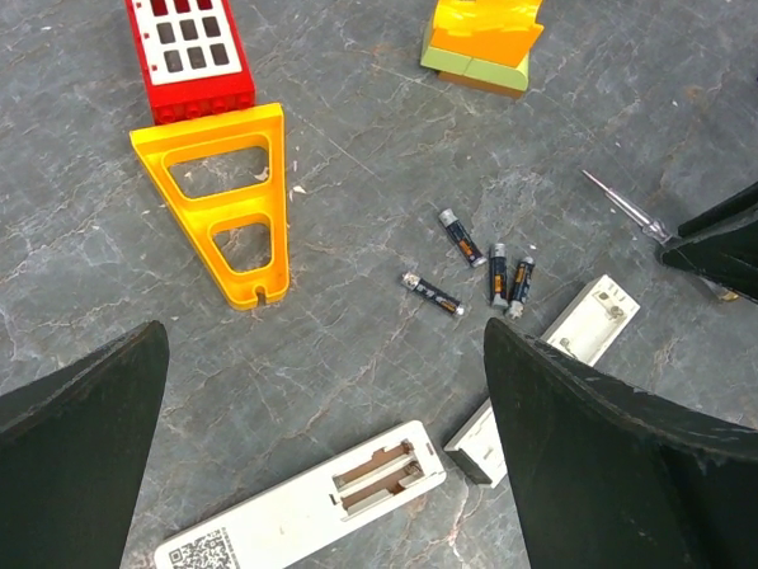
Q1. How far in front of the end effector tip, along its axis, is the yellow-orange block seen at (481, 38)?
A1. roughly 26.3 centimetres

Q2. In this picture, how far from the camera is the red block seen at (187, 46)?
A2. roughly 33.8 centimetres

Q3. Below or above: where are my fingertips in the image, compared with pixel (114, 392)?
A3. above

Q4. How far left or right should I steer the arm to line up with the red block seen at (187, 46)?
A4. 8.5 centimetres left

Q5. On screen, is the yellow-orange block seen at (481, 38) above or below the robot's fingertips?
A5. above

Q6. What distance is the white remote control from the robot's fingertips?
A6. roughly 16.1 centimetres

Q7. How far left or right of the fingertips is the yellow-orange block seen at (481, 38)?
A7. 10.3 centimetres right

